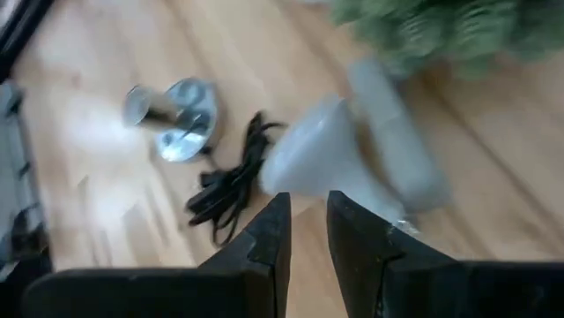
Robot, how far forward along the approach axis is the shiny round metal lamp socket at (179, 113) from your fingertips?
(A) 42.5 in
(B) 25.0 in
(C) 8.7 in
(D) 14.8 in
C

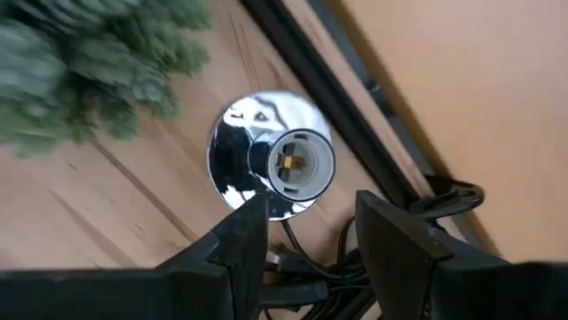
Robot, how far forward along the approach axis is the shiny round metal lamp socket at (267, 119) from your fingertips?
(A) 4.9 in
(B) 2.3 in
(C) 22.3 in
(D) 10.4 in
A

